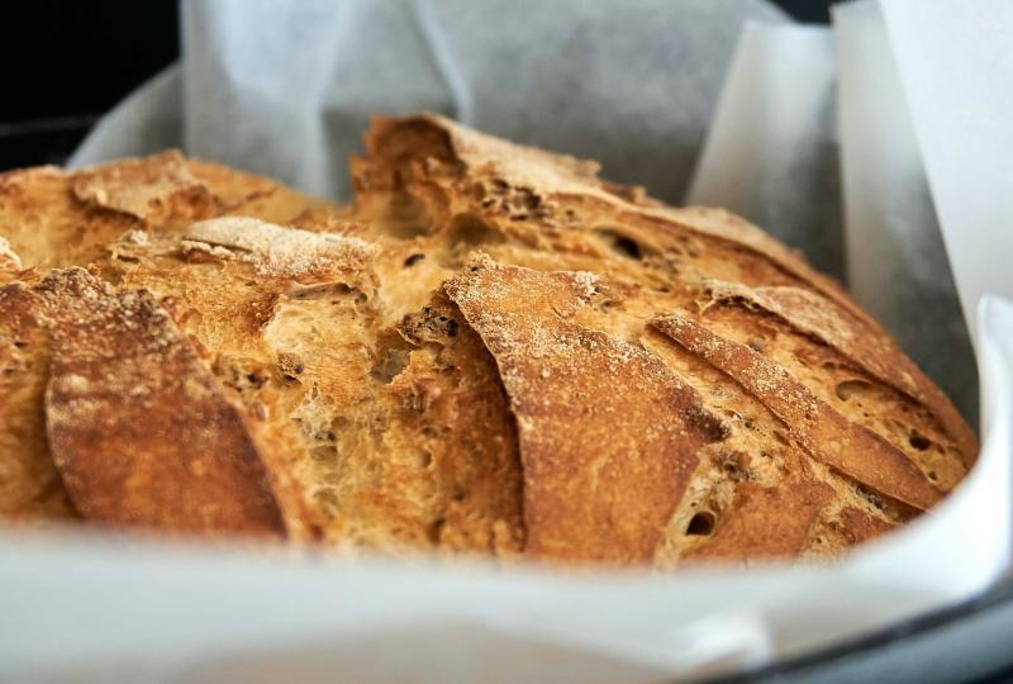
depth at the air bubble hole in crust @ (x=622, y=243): 38.4 cm
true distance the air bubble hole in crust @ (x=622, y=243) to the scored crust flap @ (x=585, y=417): 8.1 cm
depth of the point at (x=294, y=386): 32.3 cm
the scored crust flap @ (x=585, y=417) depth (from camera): 31.3 cm
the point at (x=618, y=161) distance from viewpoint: 48.5 cm
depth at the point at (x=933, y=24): 37.5 cm
